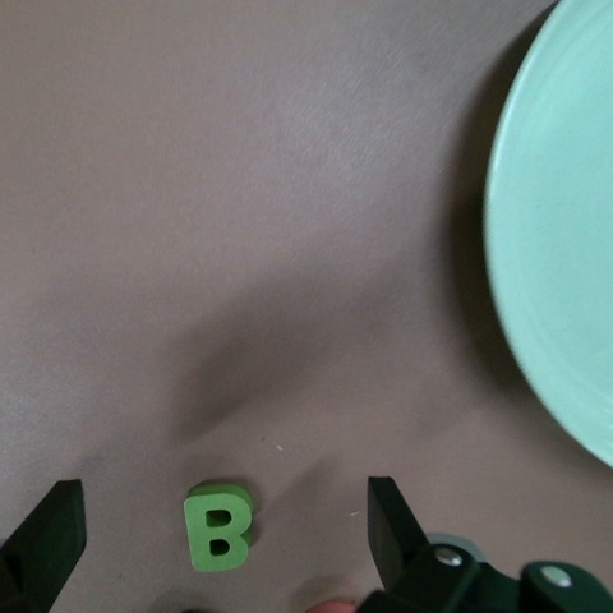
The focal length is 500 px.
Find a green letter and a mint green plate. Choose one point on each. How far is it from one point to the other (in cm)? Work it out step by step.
Green letter: pixel (217, 510), depth ≈ 19.2 cm
Mint green plate: pixel (575, 207), depth ≈ 17.3 cm
Difference in the image plane ≈ 17.2 cm
Depth difference = 19.2 − 17.3 = 1.9 cm
Distance = √(difference in the image plane² + depth difference²) = √(17.2² + 1.9²) = 17.3 cm
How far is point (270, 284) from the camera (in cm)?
18.1
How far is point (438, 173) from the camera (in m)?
0.176
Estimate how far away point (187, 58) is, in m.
0.172
